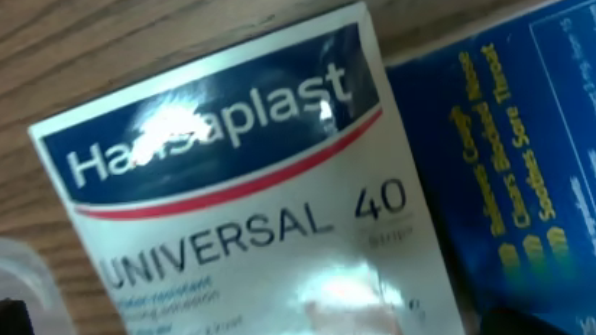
[request] What's the camera depth reading for the blue box @ 577,145? Answer in cm. Return JSON.
[reply] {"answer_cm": 10.1}
[request] Of the spot at 33,205 and the white Hansaplast box @ 252,230, which one is farther from the camera? Return JSON.
[reply] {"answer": "spot at 33,205"}
[request] How far does the spot at 99,176 lie from the point of view of this shot? Answer in cm. Return JSON.
[reply] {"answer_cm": 10.1}
[request] what is distance between the white Hansaplast box @ 252,230 and the blue box @ 577,145
Answer in cm. Return JSON.
[reply] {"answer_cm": 6.9}
[request] Camera distance of the spot at 489,120? Answer in cm. Return JSON.
[reply] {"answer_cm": 10.1}
[request] Can you tell how far the spot at 554,38 is from the camera? Answer in cm. Return JSON.
[reply] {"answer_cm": 9.7}
